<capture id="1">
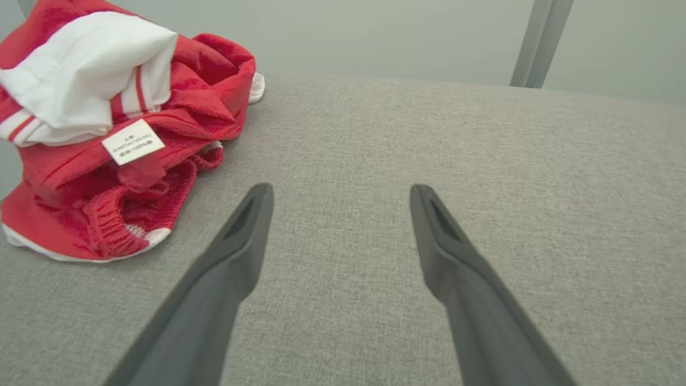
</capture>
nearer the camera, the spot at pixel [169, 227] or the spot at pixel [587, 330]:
The spot at pixel [587, 330].
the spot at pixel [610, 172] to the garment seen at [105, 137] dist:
34.6 centimetres.
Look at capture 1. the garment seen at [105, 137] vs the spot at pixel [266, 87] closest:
The garment seen at [105, 137].
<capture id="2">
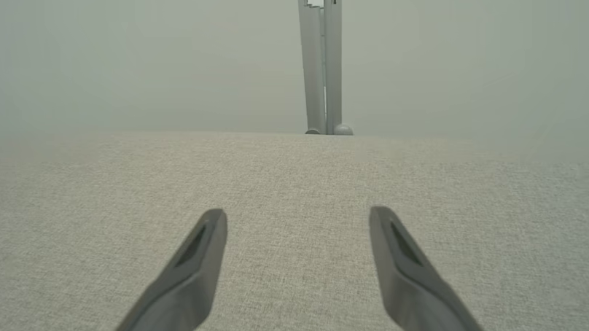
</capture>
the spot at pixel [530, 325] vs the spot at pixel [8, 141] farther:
The spot at pixel [8, 141].
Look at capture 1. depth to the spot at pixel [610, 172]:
26.3 centimetres.
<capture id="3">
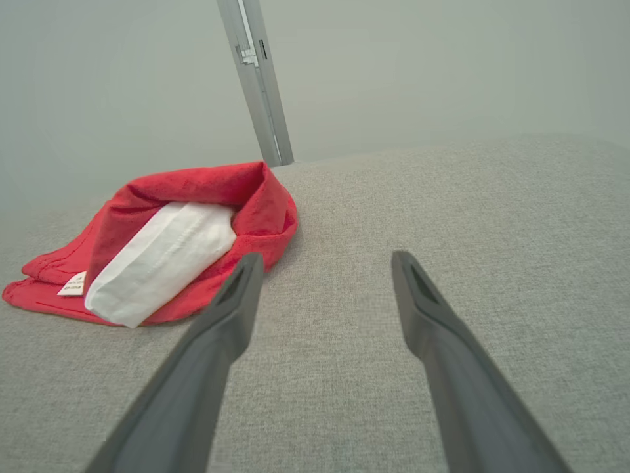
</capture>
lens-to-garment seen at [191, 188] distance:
21.7 centimetres.
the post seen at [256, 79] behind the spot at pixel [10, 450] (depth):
46.3 centimetres.
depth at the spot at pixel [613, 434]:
14.3 centimetres.
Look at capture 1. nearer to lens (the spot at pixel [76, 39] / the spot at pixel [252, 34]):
The spot at pixel [76, 39].
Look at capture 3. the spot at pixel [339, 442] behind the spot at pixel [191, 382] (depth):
9.2 centimetres.
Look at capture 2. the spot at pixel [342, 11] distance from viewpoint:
61.3 centimetres.
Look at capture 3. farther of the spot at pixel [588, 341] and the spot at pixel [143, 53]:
The spot at pixel [143, 53].
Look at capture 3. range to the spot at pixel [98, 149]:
73.1 centimetres.
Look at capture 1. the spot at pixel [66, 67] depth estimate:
17.4 centimetres.
